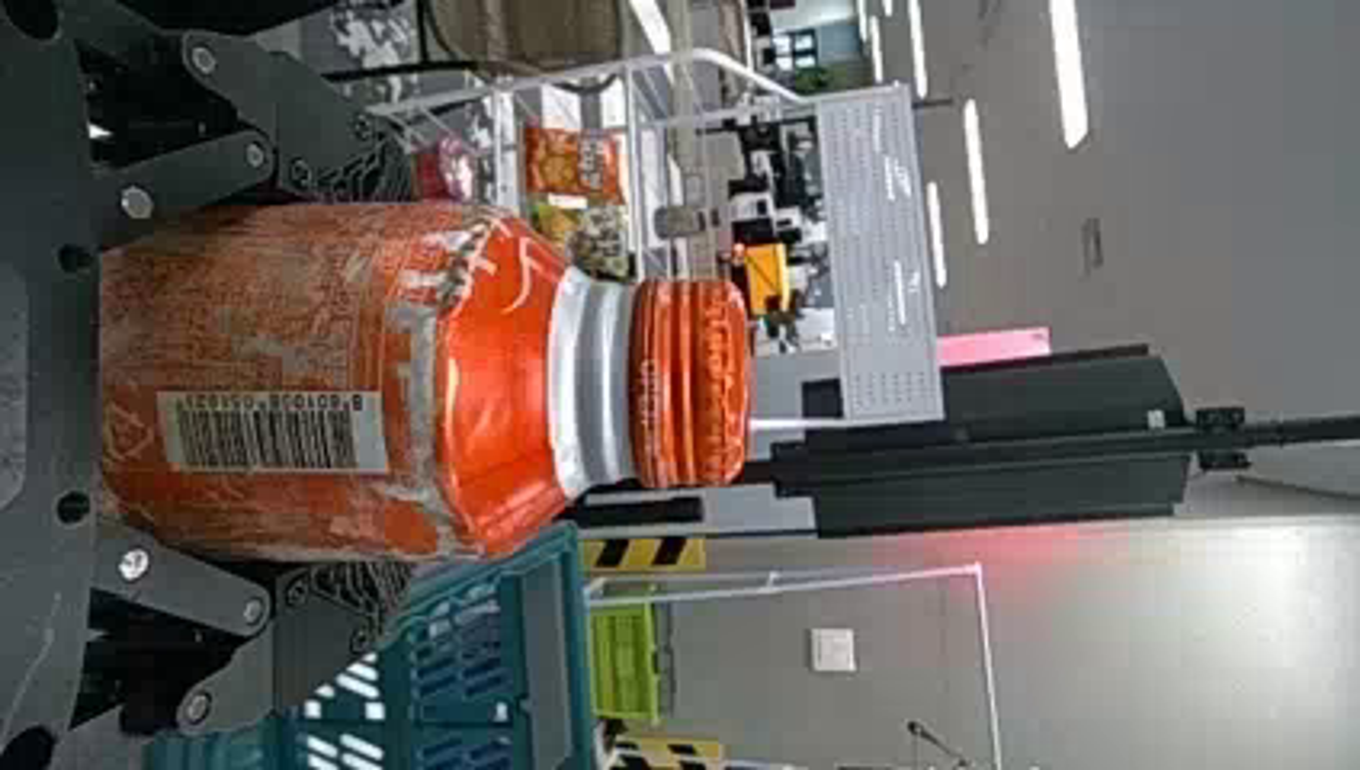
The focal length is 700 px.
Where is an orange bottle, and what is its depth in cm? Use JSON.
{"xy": [383, 383], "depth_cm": 10.9}
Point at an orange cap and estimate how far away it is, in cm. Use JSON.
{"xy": [691, 357], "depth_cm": 12.6}
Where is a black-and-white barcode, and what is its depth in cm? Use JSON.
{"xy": [232, 431], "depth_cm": 11.3}
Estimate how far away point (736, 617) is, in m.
2.184
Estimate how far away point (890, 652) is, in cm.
206.5
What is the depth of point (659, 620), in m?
2.029
